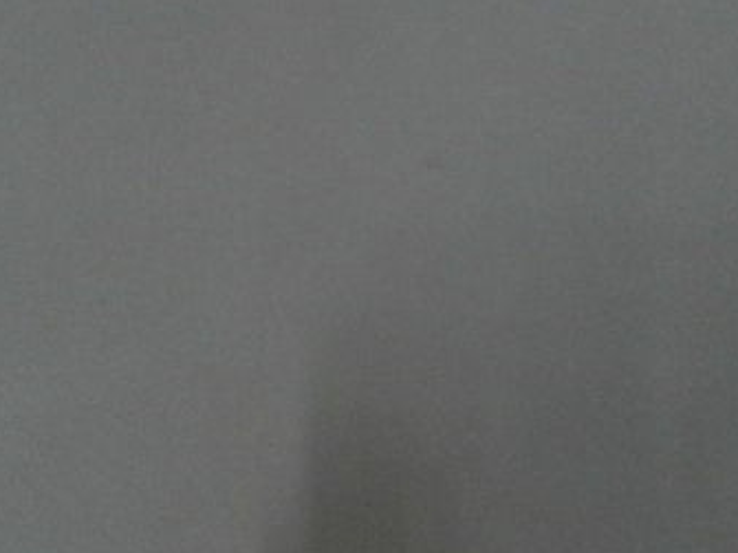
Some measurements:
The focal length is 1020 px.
Operator: i need the depth for the surface at (31,443)
Measure in cm. Reply in plain English.
Robot: Estimated at 17.8 cm.
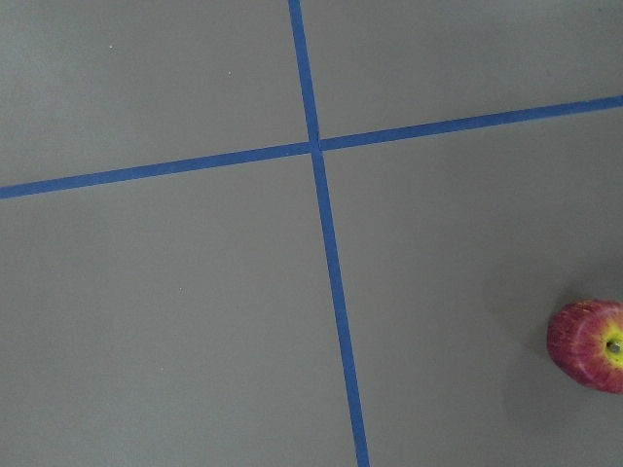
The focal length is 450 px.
Operator: i need the depth for the surface at (559,396)
Measure in cm. Reply in plain English.
Robot: Estimated at 37.4 cm.
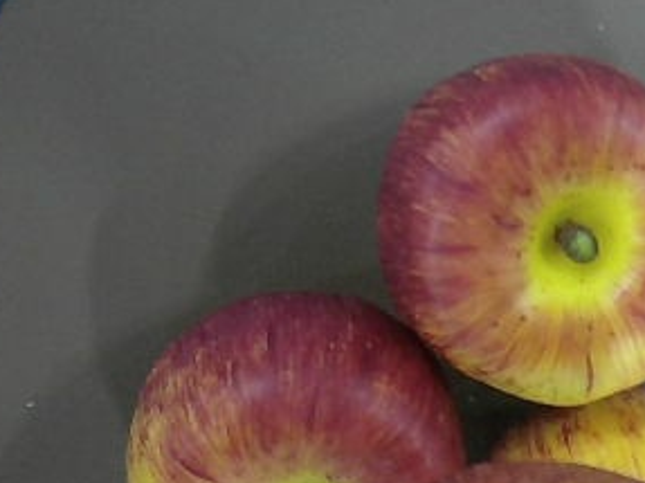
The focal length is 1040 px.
Operator: i need the depth for the surface at (331,425)
Measure in cm. Reply in plain English.
Robot: Estimated at 19.6 cm.
